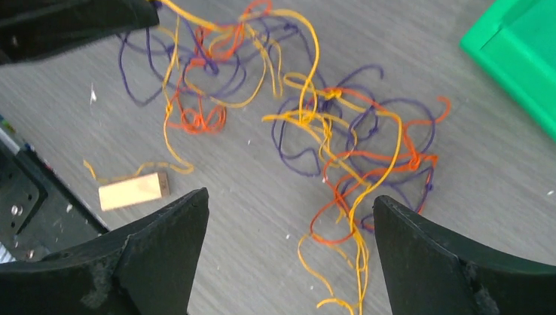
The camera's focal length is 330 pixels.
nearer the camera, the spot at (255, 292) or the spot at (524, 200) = spot at (524, 200)
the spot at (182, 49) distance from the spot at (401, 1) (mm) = 216
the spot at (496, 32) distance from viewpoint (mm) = 210
